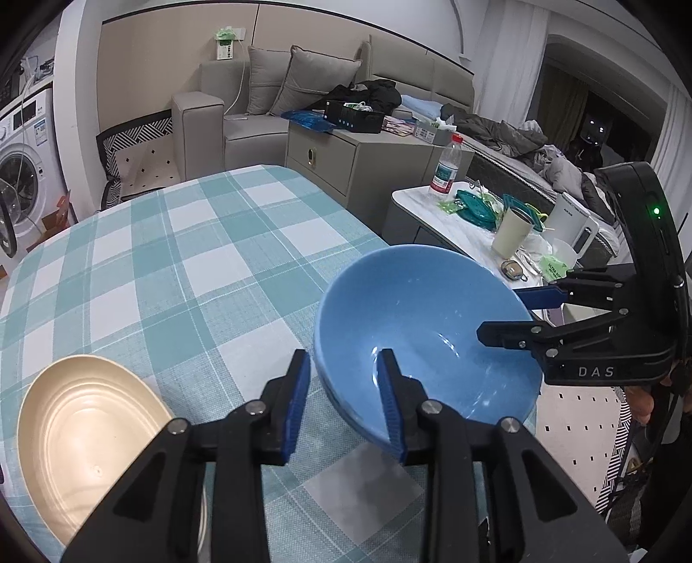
the spot at pixel (329, 250) vs the spot at pixel (420, 341) closest	The spot at pixel (420, 341)
measured distance the spot at pixel (420, 341) to the spot at pixel (260, 154)	45.2 inches
the spot at pixel (238, 103) camera depth	49.4 inches
lens-to-spot at pixel (260, 154) distance	41.6 inches
farther of the spot at pixel (168, 156) and the spot at pixel (497, 367)	The spot at pixel (168, 156)
the spot at pixel (320, 61) depth estimate	41.3 inches
